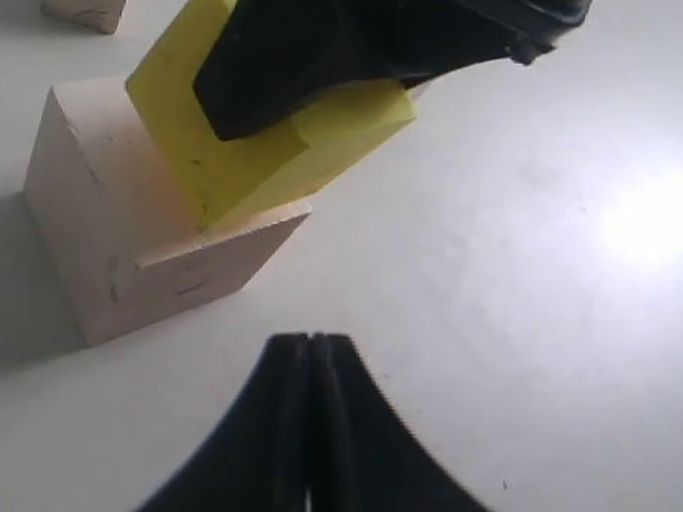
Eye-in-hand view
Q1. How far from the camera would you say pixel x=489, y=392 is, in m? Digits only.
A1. 0.400

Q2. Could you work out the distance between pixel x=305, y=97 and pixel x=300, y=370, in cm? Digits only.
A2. 10.2

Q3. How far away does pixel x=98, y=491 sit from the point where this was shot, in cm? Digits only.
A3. 28.7

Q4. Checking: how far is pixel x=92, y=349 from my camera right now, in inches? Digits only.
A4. 12.2

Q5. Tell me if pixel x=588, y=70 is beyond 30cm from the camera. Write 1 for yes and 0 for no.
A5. 1

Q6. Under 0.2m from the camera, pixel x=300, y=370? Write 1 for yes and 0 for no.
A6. 1

